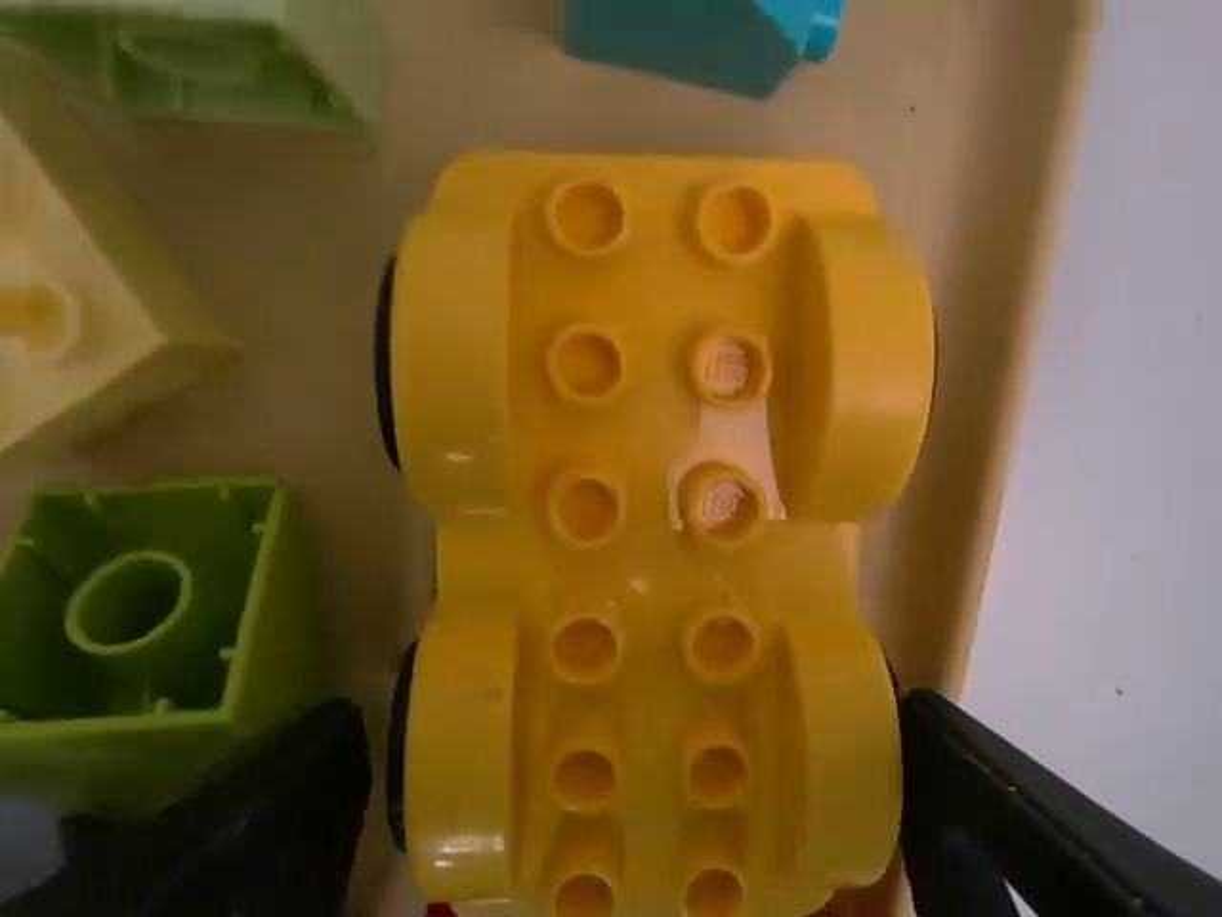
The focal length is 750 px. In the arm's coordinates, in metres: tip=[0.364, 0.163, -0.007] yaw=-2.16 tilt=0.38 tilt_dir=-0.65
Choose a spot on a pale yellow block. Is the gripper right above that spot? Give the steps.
Pale yellow block: at (84, 323)
Where the gripper would land: (631, 736)
Error right in the picture ≈ -0.060 m
Error up in the picture ≈ 0.052 m
Picture right, in the arm's axes = (cos(yaw), sin(yaw)) = (cos(-2.16), sin(-2.16)) = (-0.556, -0.831)
Picture up, in the arm's axes = (-sin(yaw), cos(yaw)) = (0.831, -0.556)
Move = error right × picture right + error up × picture up = -0.060 × (-0.556, -0.831) + 0.052 × (0.831, -0.556) = (0.077, 0.021) m
New position = tip + move = (0.364, 0.163) + (0.077, 0.021) = (0.441, 0.184) m
Length of the move = √(0.077² + 0.021²) = 0.080 m
Lined up (within 0.02 m)? 0.080 ≥ 0.02, so no
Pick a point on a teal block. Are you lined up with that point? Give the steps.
Teal block: at (667, 39)
Where the gripper would land: (631, 736)
Error right in the picture ≈ 0.005 m
Error up in the picture ≈ 0.089 m
Picture right, in the arm's axes = (cos(yaw), sin(yaw)) = (cos(-2.16), sin(-2.16)) = (-0.556, -0.831)
Picture up, in the arm's axes = (-sin(yaw), cos(yaw)) = (0.831, -0.556)
Move = error right × picture right + error up × picture up = 0.005 × (-0.556, -0.831) + 0.089 × (0.831, -0.556) = (0.071, -0.054) m
New position = tip + move = (0.364, 0.163) + (0.071, -0.054) = (0.435, 0.109) m
Length of the move = √(0.071² + (-0.054)²) = 0.089 m
Lined up (within 0.02 m)? 0.089 ≥ 0.02, so no
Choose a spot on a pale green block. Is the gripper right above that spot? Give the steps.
Pale green block: at (210, 58)
Where the gripper would land: (631, 736)
Error right in the picture ≈ -0.046 m
Error up in the picture ≈ 0.081 m
Picture right, in the arm's axes = (cos(yaw), sin(yaw)) = (cos(-2.16), sin(-2.16)) = (-0.556, -0.831)
Picture up, in the arm's axes = (-sin(yaw), cos(yaw)) = (0.831, -0.556)
Move = error right × picture right + error up × picture up = -0.046 × (-0.556, -0.831) + 0.081 × (0.831, -0.556) = (0.093, -0.007) m
New position = tip + move = (0.364, 0.163) + (0.093, -0.007) = (0.457, 0.156) m
Length of the move = √(0.093² + (-0.007)²) = 0.093 m
Lined up (within 0.02 m)? 0.093 ≥ 0.02, so no
